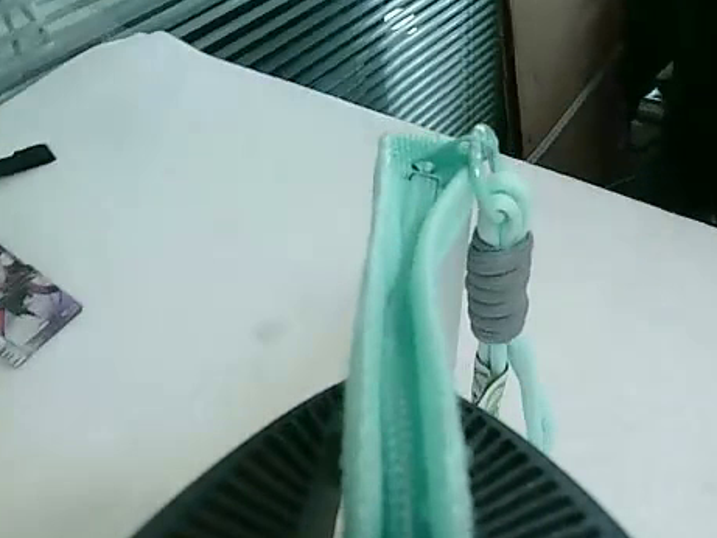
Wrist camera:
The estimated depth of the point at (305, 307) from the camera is 0.436 metres.
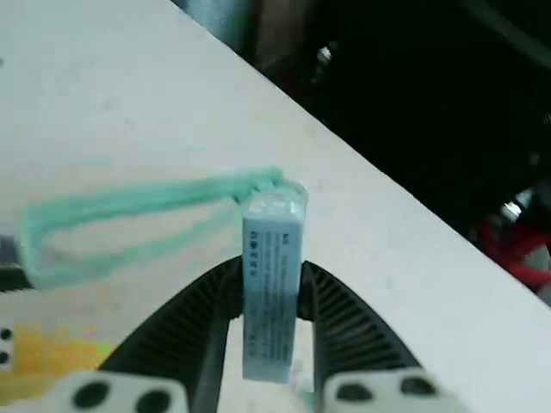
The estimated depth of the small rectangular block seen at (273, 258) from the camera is 0.120 metres.
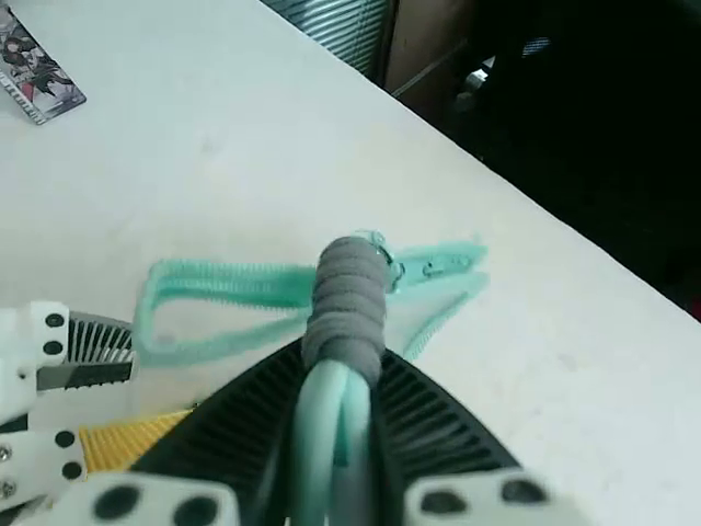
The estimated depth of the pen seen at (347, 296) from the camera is 0.121 metres.
